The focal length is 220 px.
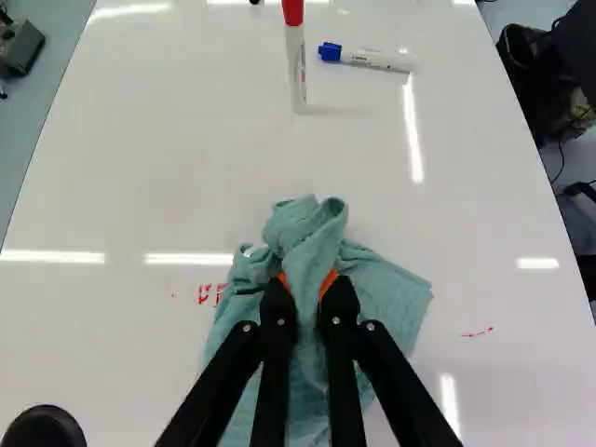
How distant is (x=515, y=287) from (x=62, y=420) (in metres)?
0.429

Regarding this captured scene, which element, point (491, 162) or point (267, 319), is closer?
point (267, 319)

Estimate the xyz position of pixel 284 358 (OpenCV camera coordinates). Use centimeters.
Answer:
(-1.0, 5.9, 10.4)

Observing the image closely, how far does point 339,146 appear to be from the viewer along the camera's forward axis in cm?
25.3

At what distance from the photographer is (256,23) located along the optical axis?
1.016ft

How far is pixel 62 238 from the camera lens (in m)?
0.226

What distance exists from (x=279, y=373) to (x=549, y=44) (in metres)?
1.292

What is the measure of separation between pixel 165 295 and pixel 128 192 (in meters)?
0.123

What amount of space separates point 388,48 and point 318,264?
327mm

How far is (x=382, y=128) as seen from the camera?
0.851 feet

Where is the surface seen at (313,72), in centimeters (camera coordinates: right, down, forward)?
(0.9, -20.6, 28.3)

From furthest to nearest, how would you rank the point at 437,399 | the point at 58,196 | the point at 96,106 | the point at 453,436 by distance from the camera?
the point at 96,106, the point at 58,196, the point at 437,399, the point at 453,436

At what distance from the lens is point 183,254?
22.0cm

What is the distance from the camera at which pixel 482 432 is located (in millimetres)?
178

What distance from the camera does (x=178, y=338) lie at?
19.9cm

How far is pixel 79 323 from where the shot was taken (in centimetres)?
20.3

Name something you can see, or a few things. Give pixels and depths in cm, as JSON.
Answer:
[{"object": "blue-capped marker", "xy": [369, 58], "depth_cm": 27.7}, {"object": "towel", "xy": [313, 229], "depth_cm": 14.5}, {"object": "red-capped marker", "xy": [295, 66], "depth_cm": 21.3}]

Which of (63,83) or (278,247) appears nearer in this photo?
(278,247)
